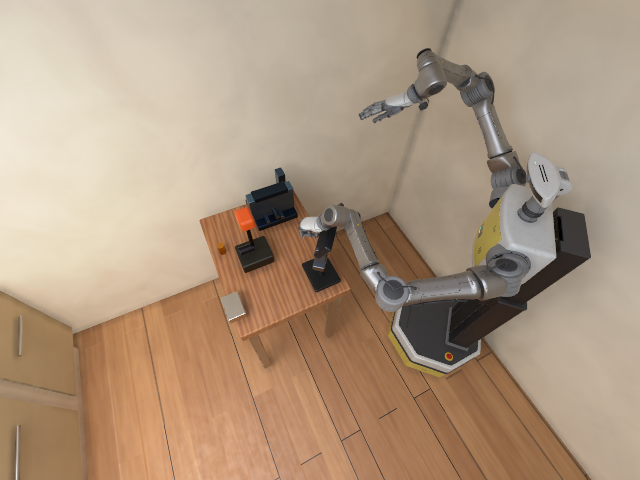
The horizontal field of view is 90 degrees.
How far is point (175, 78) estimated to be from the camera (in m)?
1.217

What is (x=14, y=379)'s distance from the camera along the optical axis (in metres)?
1.490

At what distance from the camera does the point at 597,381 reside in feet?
5.082

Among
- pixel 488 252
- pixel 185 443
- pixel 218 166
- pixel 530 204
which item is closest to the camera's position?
pixel 530 204

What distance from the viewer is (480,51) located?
1493mm

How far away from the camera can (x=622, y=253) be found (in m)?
1.252

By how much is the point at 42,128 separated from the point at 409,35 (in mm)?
1595

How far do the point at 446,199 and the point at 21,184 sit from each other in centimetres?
217.0

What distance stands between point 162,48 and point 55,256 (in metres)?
1.190

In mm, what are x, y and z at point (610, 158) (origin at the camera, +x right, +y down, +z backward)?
(1075, -302, -1176)

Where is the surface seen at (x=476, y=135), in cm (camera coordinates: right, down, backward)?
(82.8, -55.3, -168.2)

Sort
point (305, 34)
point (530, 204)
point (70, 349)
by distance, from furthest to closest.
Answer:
point (70, 349) → point (305, 34) → point (530, 204)

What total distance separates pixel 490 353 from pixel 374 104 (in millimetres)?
1875

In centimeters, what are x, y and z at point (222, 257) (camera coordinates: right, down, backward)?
(-49.4, 8.9, -161.0)

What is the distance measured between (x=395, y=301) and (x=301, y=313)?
60.1 centimetres

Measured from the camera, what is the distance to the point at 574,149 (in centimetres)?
127.6

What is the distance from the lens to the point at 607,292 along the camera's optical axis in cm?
135.7

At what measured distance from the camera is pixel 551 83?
1.267 meters

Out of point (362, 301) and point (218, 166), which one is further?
point (362, 301)

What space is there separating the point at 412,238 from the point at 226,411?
6.015ft

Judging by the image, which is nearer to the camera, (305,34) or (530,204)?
(530,204)

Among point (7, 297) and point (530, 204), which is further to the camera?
point (7, 297)

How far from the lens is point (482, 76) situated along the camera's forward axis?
121.0 cm
